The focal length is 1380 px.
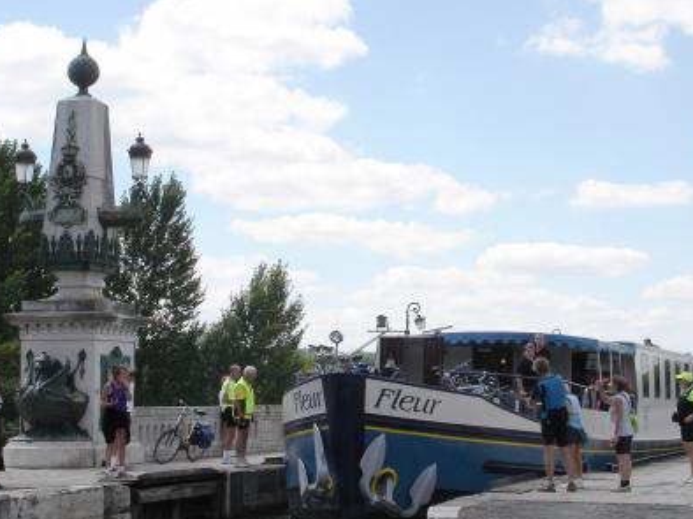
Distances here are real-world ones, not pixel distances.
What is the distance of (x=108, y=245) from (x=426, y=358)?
5956 mm

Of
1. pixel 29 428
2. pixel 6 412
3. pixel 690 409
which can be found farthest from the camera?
pixel 6 412

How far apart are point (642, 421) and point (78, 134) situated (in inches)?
477

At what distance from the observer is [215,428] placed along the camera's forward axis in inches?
1177

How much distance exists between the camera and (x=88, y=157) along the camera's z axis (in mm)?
24080

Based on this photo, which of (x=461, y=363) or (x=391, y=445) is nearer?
(x=391, y=445)

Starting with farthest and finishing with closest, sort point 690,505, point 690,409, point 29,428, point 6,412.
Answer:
point 6,412
point 29,428
point 690,409
point 690,505

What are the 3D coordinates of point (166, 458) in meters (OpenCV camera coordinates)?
(-3.20, 3.53, 24.60)

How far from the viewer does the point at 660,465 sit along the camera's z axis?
83.8ft

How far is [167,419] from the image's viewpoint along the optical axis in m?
26.0

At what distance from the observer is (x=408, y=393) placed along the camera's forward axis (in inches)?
734

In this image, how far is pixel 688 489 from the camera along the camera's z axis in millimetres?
17944

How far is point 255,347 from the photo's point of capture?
196 ft

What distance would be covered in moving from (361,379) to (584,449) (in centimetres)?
641

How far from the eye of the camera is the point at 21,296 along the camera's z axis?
50371mm

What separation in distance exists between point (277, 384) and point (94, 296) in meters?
36.0

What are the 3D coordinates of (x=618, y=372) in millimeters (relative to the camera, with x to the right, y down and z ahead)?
(5155, 2136, 26018)

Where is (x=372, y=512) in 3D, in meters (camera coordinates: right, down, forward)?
(0.34, 3.43, 18.64)

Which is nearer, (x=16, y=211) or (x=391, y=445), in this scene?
(x=391, y=445)

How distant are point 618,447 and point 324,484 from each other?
13.3 feet

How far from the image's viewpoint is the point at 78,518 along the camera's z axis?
56.5 feet

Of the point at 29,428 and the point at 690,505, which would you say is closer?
the point at 690,505

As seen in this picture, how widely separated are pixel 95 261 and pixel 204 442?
3928mm
